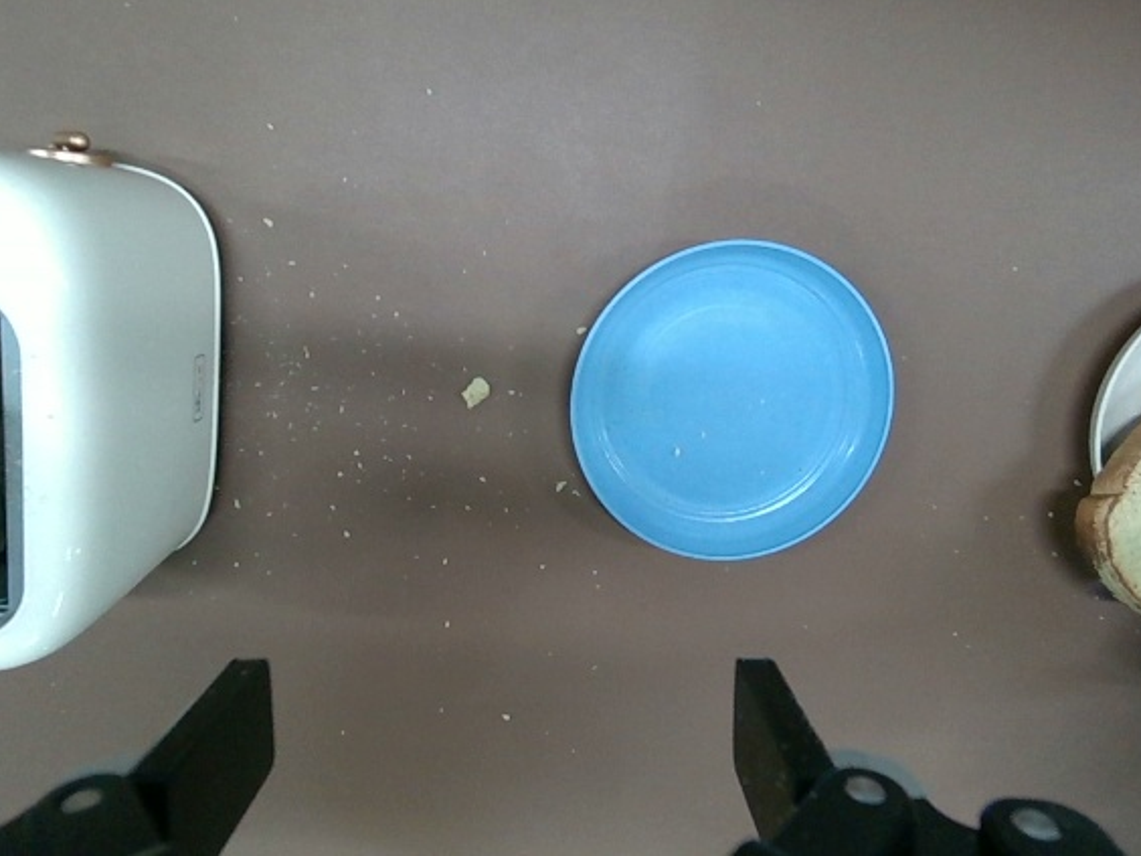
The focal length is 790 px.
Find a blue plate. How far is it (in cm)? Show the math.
Pixel: (735, 385)
Edges: (571, 400), (893, 400)
Span in the image = 893 − 571 = 322 px
Real span ≈ 19.9 cm
Depth = focal length × real span ÷ span in the image = 790 × 19.9 ÷ 322 = 48.8 cm
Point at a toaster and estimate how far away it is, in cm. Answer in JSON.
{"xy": [59, 268], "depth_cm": 30.6}
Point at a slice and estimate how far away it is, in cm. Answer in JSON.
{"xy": [1135, 523], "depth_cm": 47.4}
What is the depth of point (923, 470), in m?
0.515
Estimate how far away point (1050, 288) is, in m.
0.496
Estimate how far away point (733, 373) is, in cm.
48.7
